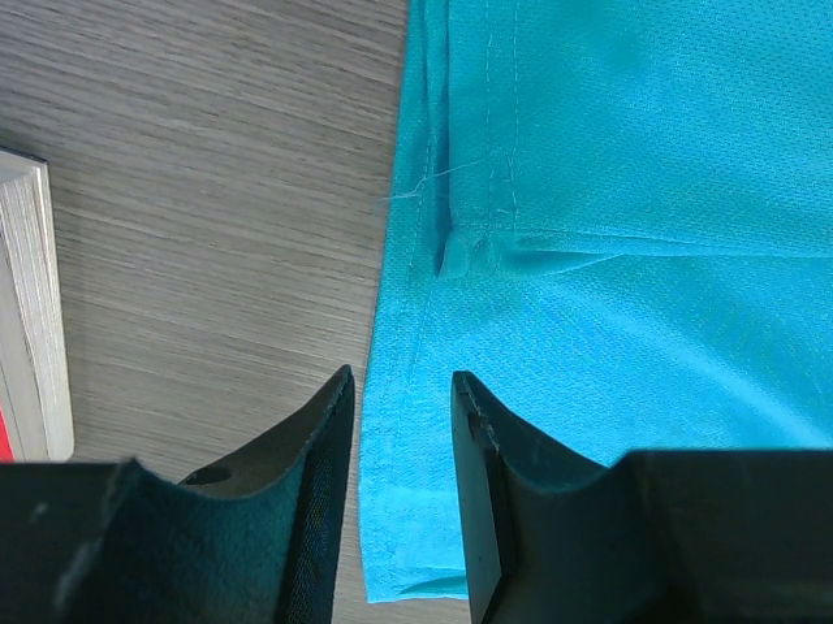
Input: How much more forward travel do the fingers need to be level with the turquoise cloth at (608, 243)? Tell me briefly.
Output: 1.6 inches more.
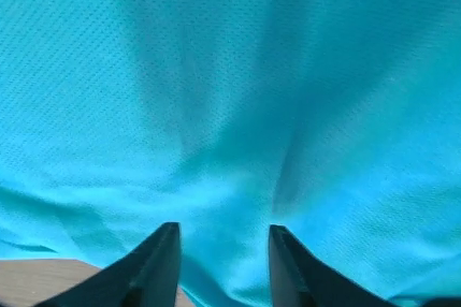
Input: How much more forward travel do the fingers need to be level with the turquoise cloth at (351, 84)? Tell me briefly.
Output: 0.9 inches more.
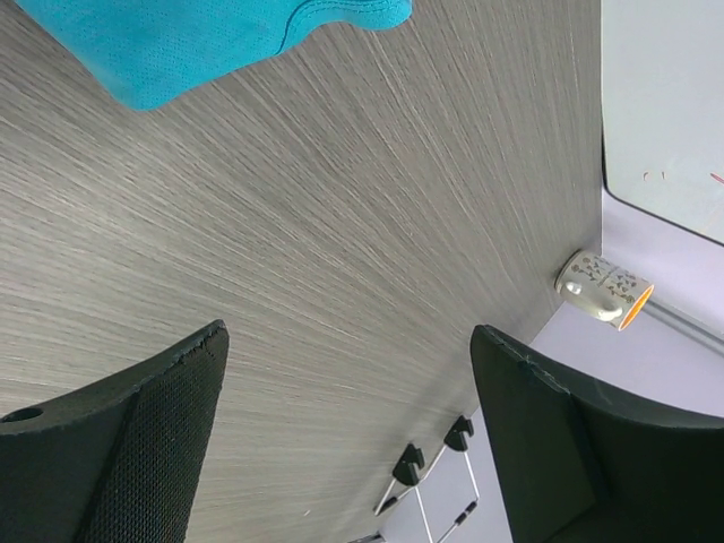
Input: How much more forward travel do the fingers need to be level with the turquoise cloth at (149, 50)? Tell me briefly.
Output: 3.5 inches more.
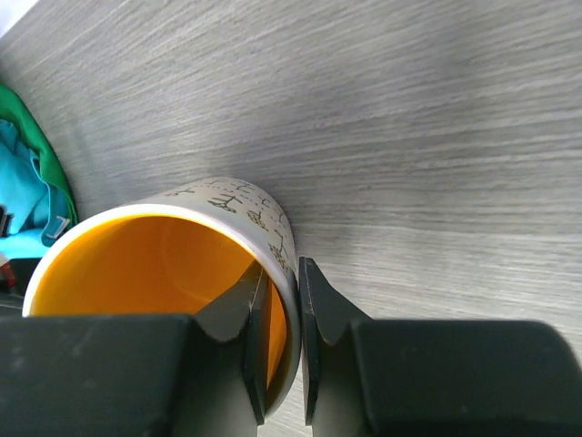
Input: How much more forward travel do the fingers need to be level with the turquoise cloth at (37, 204)? Tell me briefly.
Output: 7.4 inches more.
